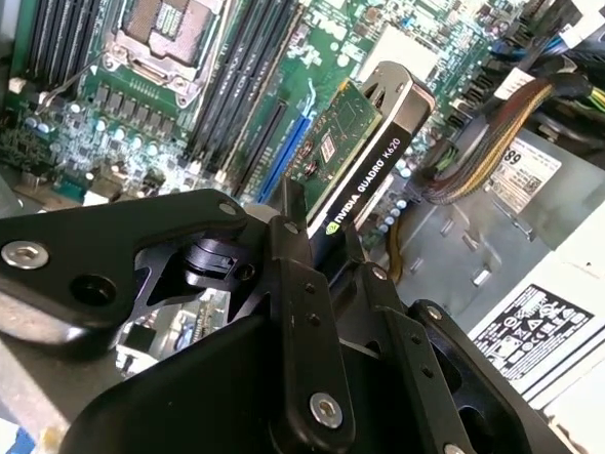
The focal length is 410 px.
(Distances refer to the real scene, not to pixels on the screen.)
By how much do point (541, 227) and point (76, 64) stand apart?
1.060ft

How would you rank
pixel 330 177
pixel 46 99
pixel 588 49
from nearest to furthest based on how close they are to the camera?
1. pixel 330 177
2. pixel 588 49
3. pixel 46 99

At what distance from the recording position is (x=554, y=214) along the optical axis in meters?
0.22

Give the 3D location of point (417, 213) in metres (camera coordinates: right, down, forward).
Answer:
(0.097, -0.011, 0.343)

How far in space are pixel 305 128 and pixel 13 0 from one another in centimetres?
21.5

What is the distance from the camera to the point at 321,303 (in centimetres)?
8.9

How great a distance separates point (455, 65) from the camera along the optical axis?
0.30 m

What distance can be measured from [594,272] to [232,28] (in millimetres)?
270

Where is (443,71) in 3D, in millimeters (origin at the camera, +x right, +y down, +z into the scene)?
(105, -116, 303)

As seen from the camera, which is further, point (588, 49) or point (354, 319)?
point (588, 49)

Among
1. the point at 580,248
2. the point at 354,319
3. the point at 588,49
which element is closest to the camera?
the point at 354,319

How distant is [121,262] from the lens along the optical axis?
73 millimetres

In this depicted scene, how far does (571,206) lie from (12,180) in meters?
0.38

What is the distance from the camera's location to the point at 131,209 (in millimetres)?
88

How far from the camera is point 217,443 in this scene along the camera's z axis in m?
0.06

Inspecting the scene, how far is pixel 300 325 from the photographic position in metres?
0.08

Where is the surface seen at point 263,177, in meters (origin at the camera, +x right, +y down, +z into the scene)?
(-0.033, -0.041, 0.338)

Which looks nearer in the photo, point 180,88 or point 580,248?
point 580,248

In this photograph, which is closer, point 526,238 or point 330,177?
point 330,177

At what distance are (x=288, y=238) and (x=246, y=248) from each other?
1.2cm

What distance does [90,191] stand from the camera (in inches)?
12.16

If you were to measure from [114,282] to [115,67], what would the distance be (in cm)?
27.6

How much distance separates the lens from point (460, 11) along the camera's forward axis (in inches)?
11.17
